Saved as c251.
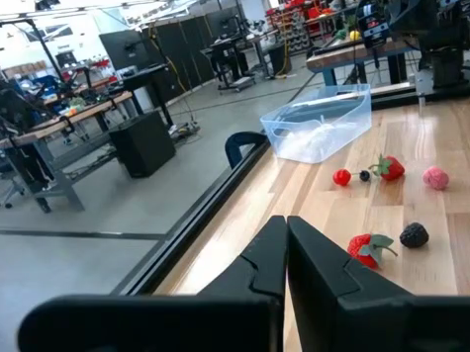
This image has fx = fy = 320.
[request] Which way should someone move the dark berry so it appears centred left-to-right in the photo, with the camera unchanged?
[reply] left
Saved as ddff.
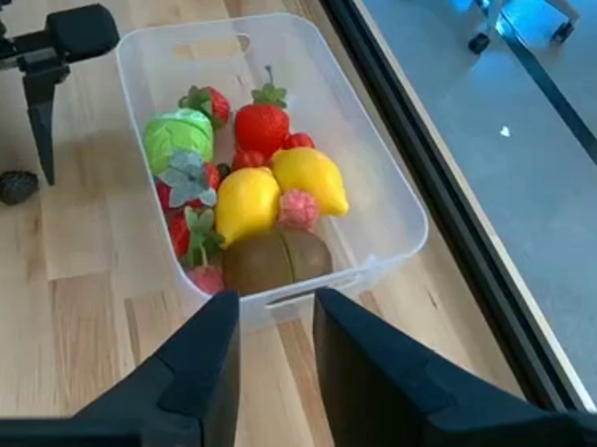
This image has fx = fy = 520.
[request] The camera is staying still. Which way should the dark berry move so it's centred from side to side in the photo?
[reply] right
